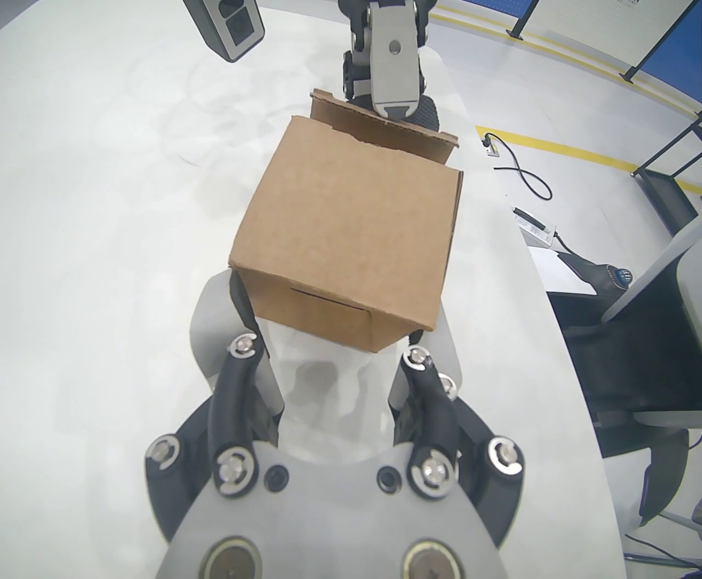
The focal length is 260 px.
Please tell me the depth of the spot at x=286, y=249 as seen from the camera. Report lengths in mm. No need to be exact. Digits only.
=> 99
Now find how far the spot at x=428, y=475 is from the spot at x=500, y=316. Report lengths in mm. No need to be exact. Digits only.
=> 185
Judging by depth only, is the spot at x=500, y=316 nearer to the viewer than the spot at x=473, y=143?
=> yes
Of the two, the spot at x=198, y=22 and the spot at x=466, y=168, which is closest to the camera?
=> spot at x=198, y=22
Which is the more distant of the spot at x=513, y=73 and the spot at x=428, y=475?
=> spot at x=513, y=73
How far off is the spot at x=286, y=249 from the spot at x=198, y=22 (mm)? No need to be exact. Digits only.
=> 174
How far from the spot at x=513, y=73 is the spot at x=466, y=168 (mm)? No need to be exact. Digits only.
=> 2447
